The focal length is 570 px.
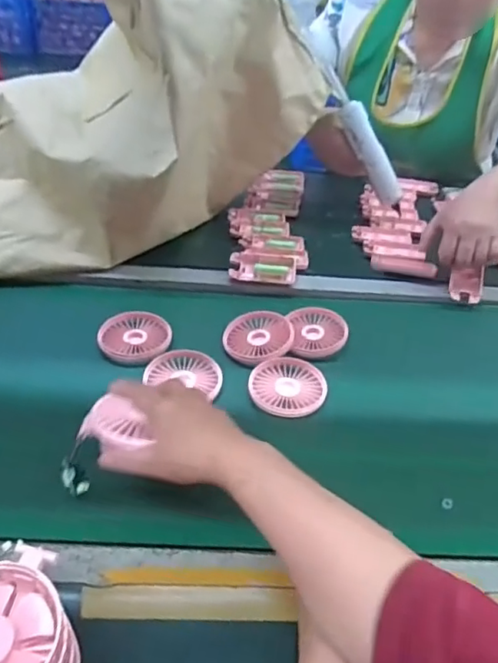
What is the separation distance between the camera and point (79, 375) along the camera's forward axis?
805mm

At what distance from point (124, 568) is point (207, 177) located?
622mm

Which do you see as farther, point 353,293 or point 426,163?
point 426,163

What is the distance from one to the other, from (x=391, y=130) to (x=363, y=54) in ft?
0.487

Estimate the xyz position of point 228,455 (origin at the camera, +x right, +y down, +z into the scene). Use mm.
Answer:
(-16, 95, 434)

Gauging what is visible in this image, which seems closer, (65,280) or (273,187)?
(65,280)

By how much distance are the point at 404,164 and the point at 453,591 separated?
0.954m

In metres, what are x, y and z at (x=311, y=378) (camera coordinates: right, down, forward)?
(0.074, 0.055, 0.666)

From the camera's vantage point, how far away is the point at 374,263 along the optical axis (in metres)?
0.864

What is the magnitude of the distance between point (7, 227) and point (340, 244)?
50.8cm

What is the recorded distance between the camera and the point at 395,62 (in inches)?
41.06

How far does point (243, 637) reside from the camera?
42.9cm

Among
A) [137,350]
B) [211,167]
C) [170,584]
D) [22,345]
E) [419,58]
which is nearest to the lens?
[170,584]

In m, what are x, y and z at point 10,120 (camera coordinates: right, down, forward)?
(-0.349, -0.309, 0.837)

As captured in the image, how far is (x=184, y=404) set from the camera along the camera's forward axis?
495 millimetres

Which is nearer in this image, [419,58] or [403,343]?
[403,343]

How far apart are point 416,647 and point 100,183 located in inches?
26.32

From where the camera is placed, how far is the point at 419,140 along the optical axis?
1096 mm

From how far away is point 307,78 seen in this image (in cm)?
86.7

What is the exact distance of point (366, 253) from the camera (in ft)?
2.928

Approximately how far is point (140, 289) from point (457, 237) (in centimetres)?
46.2

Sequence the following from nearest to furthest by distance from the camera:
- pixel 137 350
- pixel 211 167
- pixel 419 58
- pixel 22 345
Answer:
pixel 137 350
pixel 22 345
pixel 211 167
pixel 419 58

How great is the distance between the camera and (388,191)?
3.015 ft
